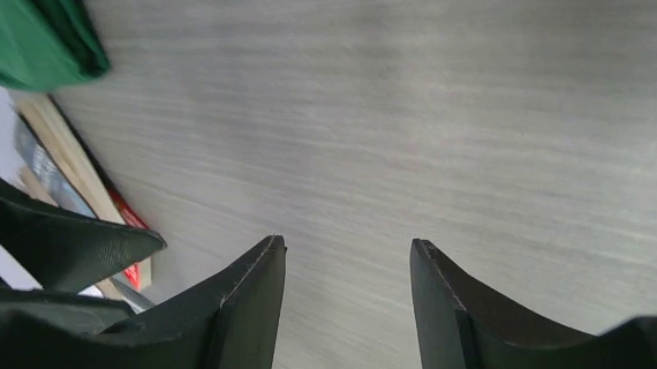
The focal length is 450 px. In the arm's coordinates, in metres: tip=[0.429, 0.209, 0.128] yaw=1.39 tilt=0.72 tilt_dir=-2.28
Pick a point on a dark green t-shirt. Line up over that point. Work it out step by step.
Dark green t-shirt: at (42, 44)
Going straight down, the gripper lands at: (479, 138)
Offset right in the picture ~ -0.379 m
Offset up in the picture ~ 0.000 m
Picture right, in the arm's axes = (cos(yaw), sin(yaw)) = (cos(1.39), sin(1.39)) = (0.180, 0.984)
Picture up, in the arm's axes = (-sin(yaw), cos(yaw)) = (-0.984, 0.180)
Move = offset right * picture right + offset up * picture up = -0.379 * (0.180, 0.984) + 0.000 * (-0.984, 0.180) = (-0.068, -0.373) m
Target = tip + move = (0.429, 0.209) + (-0.068, -0.373) = (0.361, -0.164) m
Length of the move = sqrt((-0.068)**2 + (-0.373)**2) = 0.379 m
Lined up before moving (within 0.02 m)? 0.379 >= 0.02, so no
